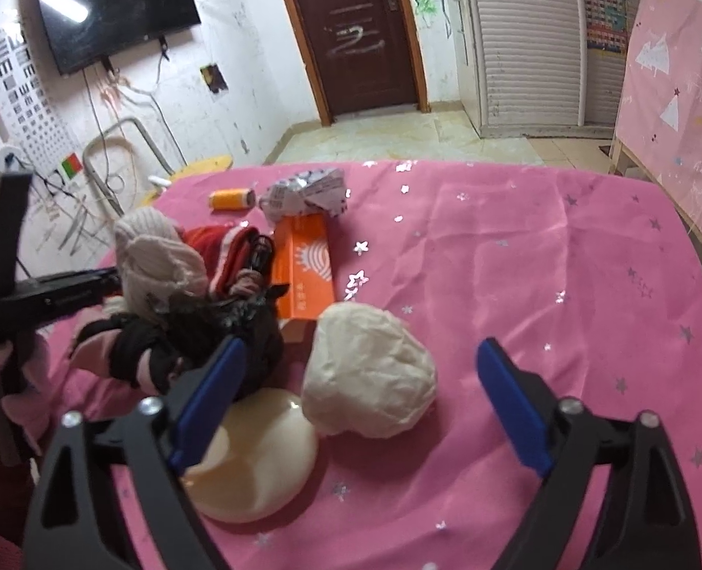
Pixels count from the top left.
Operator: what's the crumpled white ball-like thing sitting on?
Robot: a pink cloth with silver stars
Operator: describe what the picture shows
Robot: A gripper with blue-padded fingers is over a pink star-patterned tabletop holding a crumpled white lump, an orange box, a cream round object and a pile of fabric items, with a brown door in the background.
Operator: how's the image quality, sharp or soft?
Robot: a bit soft, but objects are still clear
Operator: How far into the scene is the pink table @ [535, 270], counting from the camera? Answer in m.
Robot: around 0.159 meters
